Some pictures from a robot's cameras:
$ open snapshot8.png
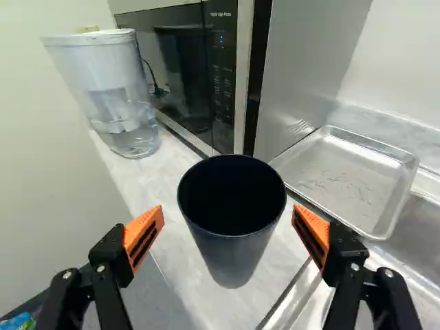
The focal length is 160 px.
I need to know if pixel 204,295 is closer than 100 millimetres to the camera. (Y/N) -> N
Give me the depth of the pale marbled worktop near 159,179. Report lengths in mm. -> 381
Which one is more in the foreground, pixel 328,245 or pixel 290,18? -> pixel 328,245
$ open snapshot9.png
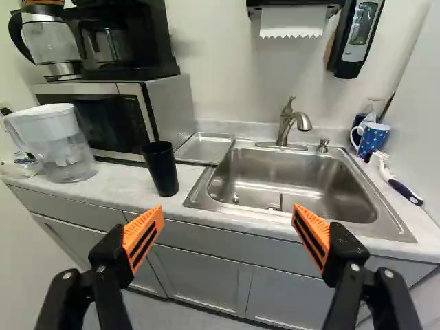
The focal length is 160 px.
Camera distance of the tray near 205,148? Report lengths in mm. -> 837
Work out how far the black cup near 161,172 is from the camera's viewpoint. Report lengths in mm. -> 490
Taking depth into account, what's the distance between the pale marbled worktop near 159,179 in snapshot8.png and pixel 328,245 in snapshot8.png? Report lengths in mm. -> 353
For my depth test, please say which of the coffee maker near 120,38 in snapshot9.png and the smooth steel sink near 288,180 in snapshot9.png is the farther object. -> smooth steel sink
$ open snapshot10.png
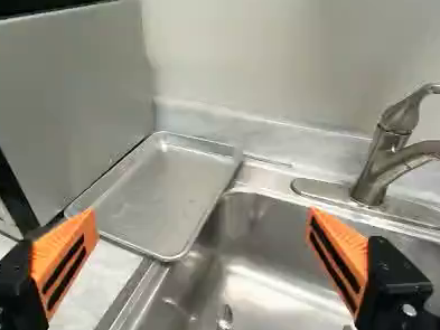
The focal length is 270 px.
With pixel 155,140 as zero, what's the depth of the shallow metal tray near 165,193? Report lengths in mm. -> -132
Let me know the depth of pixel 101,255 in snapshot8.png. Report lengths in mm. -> 103
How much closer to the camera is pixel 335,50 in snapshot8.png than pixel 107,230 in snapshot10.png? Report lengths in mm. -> 121
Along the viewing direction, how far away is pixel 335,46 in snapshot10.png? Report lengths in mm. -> 497
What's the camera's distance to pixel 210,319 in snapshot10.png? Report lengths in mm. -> 537
